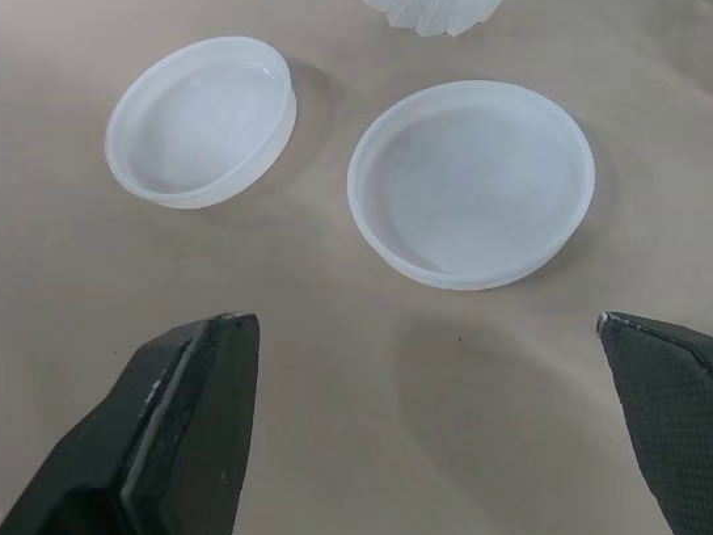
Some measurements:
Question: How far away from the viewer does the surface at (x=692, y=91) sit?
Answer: Approx. 14.6 cm.

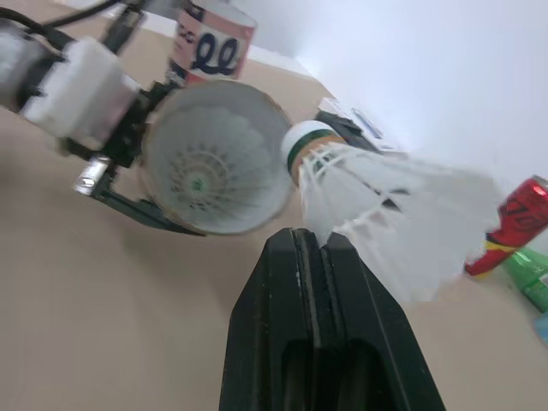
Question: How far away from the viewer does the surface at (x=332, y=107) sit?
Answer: Approx. 67.5 cm.

